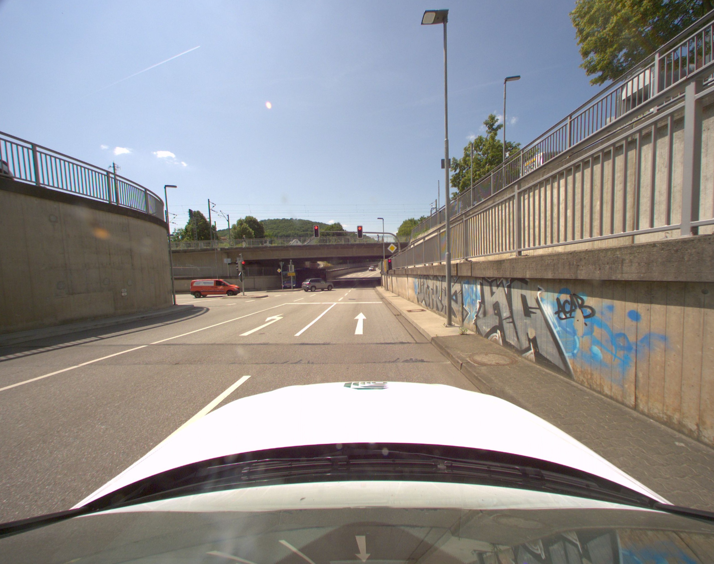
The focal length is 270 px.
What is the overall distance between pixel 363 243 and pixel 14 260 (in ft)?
116

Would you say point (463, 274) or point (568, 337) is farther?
point (463, 274)

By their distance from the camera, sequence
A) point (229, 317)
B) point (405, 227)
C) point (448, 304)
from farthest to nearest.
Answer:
point (405, 227) > point (229, 317) > point (448, 304)

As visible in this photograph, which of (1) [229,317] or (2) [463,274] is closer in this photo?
(2) [463,274]

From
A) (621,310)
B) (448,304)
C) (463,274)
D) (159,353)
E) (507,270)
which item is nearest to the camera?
(621,310)

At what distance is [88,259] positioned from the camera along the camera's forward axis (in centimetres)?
979

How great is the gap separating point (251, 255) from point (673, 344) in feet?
143

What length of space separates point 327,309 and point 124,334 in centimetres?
792

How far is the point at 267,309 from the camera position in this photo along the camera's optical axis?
14194 millimetres

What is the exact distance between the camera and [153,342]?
21.9 ft

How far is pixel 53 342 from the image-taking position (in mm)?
6922

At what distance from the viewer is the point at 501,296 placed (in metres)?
5.15

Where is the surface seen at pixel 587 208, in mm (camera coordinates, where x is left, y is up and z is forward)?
(-2673, 834, 3159)

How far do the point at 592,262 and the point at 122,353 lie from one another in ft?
27.1

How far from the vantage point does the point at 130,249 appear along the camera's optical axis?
11.6m

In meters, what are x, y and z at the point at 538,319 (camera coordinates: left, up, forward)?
(-2.67, -0.58, 4.06)

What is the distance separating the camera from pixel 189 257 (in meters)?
39.4

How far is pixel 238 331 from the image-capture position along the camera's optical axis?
8.05 m

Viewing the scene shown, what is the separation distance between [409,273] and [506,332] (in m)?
10.1

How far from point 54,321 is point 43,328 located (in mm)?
581

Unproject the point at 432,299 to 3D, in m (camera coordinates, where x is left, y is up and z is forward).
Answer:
(-2.77, -0.76, 10.53)

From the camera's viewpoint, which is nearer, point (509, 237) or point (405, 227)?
point (509, 237)

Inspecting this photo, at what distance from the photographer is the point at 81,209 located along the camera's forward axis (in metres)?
9.59
